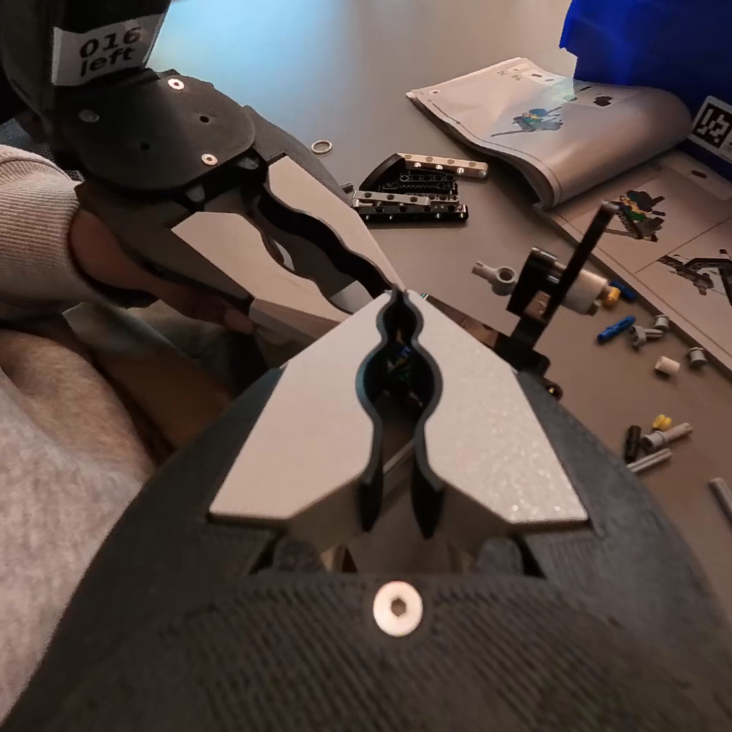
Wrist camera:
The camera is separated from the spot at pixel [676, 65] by 23 centimeters.
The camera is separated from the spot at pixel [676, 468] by 17 centimeters.
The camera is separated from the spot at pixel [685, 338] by 20 centimeters.
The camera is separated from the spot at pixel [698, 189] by 24 centimeters.
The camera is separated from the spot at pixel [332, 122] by 32 centimeters.
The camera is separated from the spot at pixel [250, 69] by 38 centimeters.
